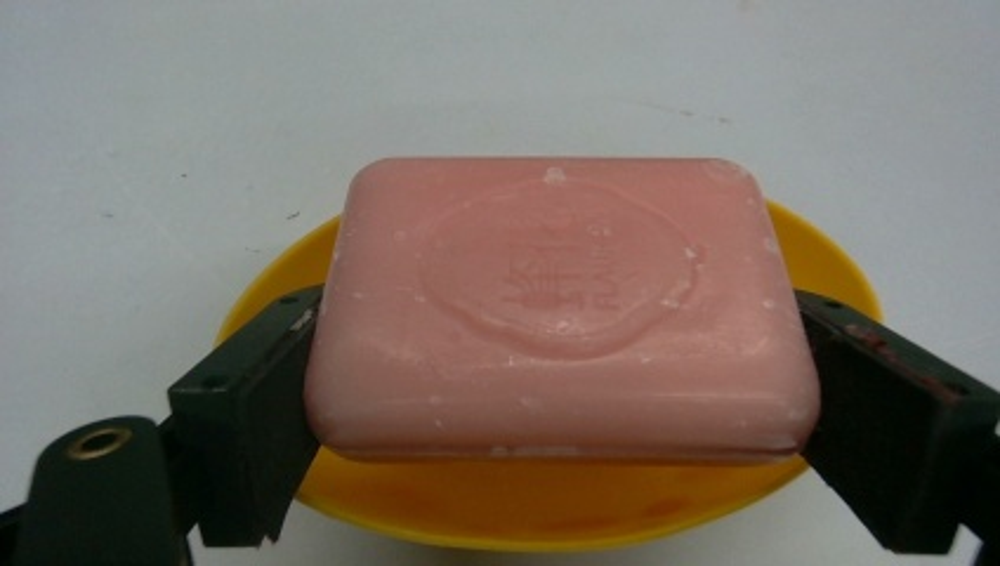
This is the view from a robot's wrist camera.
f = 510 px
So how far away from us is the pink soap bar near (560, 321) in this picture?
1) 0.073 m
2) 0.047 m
1)
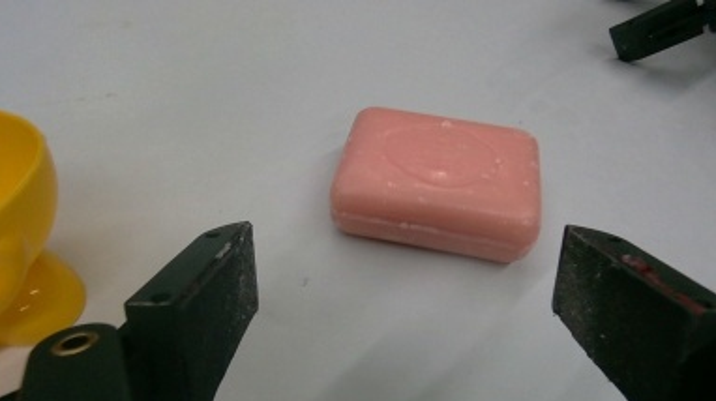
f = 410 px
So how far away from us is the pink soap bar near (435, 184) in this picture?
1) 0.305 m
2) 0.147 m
2)
